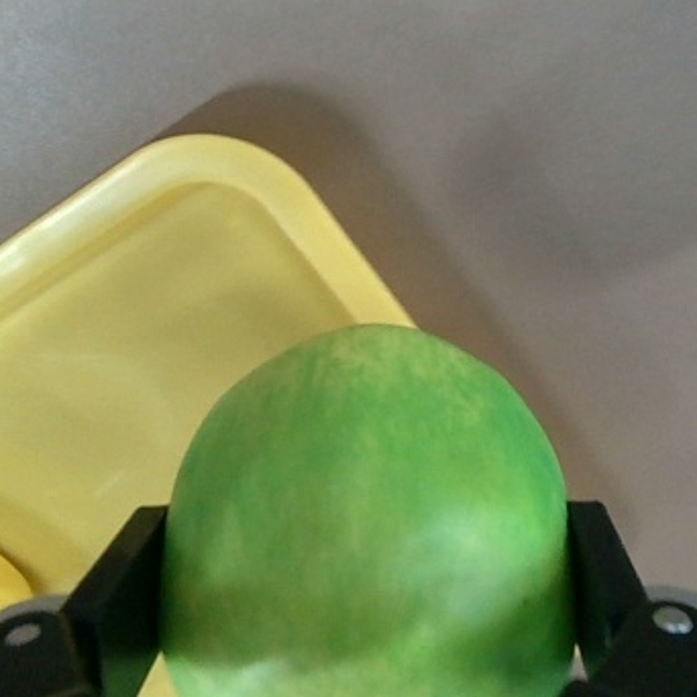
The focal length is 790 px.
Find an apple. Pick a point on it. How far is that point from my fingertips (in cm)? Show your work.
Where the fingertips would meet: at (370, 528), depth ≈ 16.4 cm
Apple: at (365, 532), depth ≈ 12.1 cm
Forward = object depth − fingertip depth = 12.1 − 16.4 = -4.3 cm
Right of the fingertips ≈ 0.2 cm
Down from the fingertips ≈ -1.5 cm
Distance = √(forward² + right² + down²) = √((-4.3)² + 0.2² + (-1.5)²) = 4.6 cm
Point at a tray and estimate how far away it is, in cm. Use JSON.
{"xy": [31, 402], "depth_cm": 29.4}
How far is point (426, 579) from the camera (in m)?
0.120
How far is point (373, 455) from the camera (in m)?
0.128
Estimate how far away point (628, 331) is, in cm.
28.9
